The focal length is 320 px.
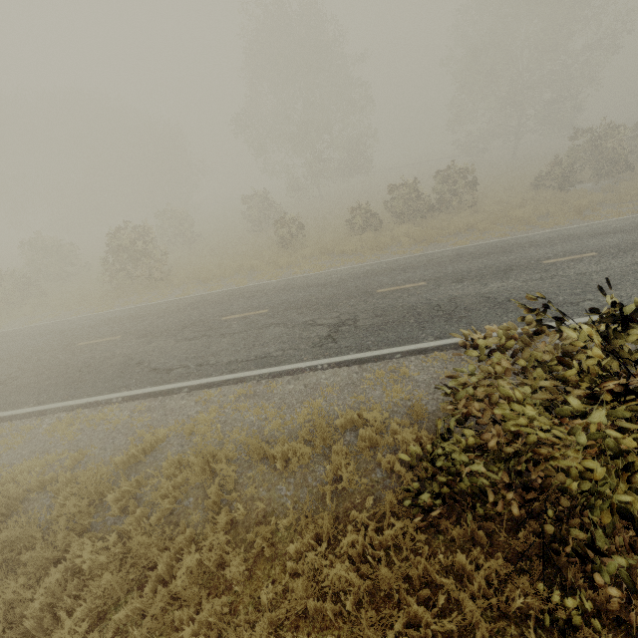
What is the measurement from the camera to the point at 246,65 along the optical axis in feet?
108

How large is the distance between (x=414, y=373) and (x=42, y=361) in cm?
1304

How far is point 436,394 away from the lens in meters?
7.00

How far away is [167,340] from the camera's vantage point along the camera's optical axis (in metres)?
11.3

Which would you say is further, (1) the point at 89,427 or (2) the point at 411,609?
(1) the point at 89,427

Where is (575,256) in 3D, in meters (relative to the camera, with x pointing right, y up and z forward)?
(8.93, 2.17, 11.09)

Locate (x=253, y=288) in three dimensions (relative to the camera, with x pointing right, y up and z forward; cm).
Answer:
(-299, 139, 1459)

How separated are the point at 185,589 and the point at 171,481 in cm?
194

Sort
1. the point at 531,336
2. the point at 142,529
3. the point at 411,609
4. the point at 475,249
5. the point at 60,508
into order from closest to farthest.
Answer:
the point at 531,336 → the point at 411,609 → the point at 142,529 → the point at 60,508 → the point at 475,249

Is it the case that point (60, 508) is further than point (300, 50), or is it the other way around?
point (300, 50)

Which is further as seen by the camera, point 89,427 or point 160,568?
point 89,427

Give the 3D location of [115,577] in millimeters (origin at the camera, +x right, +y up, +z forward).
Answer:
(-2991, -3795, 4680)

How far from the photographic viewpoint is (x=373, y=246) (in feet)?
55.3

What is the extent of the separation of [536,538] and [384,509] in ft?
6.68

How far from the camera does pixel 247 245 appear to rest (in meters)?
22.1

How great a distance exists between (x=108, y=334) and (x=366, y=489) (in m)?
12.0

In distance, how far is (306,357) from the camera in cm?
889

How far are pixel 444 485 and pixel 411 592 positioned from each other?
1437 millimetres

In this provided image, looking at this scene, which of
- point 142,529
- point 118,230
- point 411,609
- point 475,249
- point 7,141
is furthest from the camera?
point 7,141

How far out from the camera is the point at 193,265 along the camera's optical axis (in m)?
21.0

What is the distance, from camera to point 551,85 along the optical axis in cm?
3142
